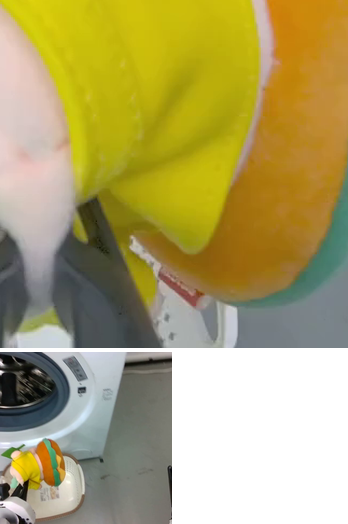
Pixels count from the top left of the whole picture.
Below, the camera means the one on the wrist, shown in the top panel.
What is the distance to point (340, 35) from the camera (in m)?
0.108

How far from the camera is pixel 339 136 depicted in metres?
0.118

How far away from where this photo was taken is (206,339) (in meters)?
0.348

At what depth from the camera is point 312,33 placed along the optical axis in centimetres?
10.8

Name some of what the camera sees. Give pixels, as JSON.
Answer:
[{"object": "plush laundry", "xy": [144, 7]}]

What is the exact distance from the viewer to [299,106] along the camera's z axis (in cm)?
11.5

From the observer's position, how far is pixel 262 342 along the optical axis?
532 mm

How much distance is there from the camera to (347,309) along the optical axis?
1.941 ft
